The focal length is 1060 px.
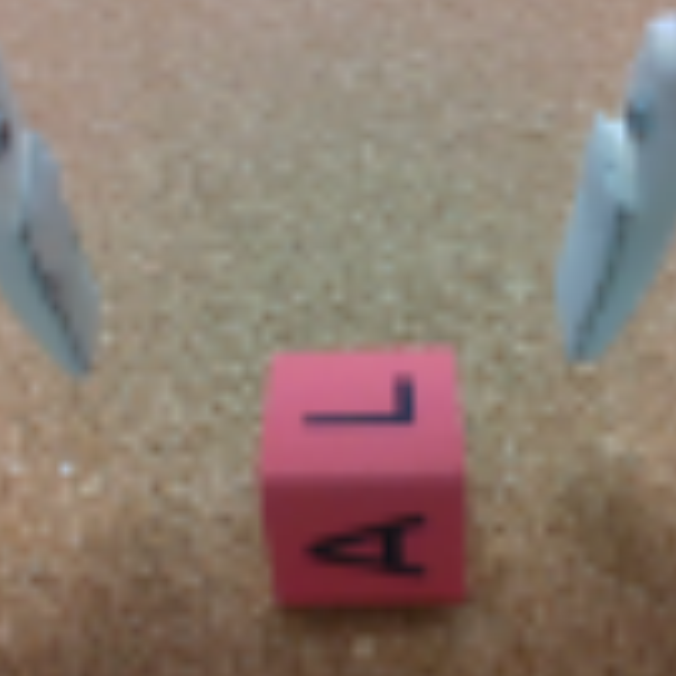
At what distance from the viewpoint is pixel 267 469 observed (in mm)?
180

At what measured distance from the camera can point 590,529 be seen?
208 millimetres

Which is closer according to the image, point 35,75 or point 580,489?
point 580,489

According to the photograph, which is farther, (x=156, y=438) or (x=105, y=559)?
(x=156, y=438)

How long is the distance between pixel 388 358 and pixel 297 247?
9.5 centimetres

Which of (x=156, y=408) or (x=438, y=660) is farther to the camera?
(x=156, y=408)

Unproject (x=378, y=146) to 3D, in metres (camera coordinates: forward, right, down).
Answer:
(0.323, 0.012, -0.059)

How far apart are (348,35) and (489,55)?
5.4 centimetres

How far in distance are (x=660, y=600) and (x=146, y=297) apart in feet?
0.483

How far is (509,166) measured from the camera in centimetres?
30.9

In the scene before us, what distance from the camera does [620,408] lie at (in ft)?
0.760

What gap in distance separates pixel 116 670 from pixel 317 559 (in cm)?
4.2

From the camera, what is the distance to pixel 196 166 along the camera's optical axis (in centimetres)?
32.2

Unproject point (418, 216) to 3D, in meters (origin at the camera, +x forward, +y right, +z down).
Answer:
(0.293, 0.022, -0.034)

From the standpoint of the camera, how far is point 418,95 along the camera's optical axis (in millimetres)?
346

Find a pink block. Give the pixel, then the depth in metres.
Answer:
(358, 469), 0.178 metres

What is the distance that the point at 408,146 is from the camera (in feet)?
1.056

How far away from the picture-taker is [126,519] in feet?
0.724
